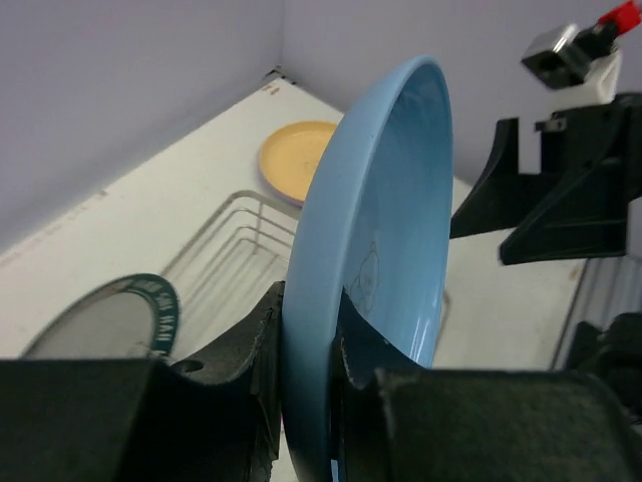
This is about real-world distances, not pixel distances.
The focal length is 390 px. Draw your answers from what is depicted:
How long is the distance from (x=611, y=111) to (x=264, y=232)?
0.460 meters

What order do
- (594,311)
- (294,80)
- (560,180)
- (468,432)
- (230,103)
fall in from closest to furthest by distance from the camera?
(468,432) < (560,180) < (594,311) < (230,103) < (294,80)

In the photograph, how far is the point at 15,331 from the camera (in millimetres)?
474

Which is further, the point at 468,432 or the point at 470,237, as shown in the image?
the point at 470,237

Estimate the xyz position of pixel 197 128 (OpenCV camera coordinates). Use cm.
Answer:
(-24.2, -21.5, 72.3)

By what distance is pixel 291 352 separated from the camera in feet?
0.330

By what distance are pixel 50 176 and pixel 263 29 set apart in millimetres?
472

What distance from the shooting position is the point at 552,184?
0.315 meters

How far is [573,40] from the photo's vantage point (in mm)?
277

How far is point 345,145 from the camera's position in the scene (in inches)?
4.22

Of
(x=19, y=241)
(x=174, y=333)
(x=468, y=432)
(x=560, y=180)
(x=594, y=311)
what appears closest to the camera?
(x=468, y=432)

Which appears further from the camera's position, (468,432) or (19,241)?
(19,241)

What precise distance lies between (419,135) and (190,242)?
0.451 metres

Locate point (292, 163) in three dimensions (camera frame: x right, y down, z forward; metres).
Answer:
(-0.062, -0.143, 0.690)

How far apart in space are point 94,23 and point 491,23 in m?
0.563

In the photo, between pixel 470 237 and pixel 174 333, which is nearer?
pixel 174 333

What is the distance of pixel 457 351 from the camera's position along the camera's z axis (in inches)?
21.66

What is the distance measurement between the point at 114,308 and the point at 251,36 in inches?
23.83

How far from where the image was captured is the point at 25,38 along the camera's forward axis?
44.1 cm

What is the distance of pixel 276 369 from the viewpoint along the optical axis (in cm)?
9.7

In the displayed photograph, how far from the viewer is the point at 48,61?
474mm

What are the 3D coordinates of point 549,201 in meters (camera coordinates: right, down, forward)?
(0.152, -0.029, 0.267)

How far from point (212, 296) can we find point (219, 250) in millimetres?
75
